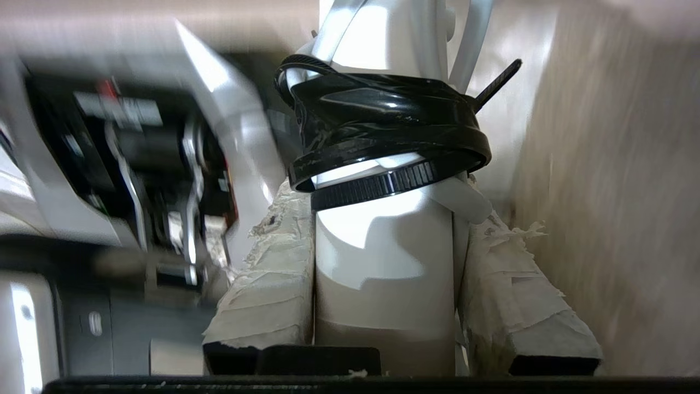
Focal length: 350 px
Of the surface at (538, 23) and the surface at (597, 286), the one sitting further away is the surface at (538, 23).
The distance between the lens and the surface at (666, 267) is 35 cm.
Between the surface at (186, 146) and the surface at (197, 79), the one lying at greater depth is the surface at (186, 146).
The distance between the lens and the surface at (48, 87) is 52 cm.
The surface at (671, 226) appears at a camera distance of 35 cm.
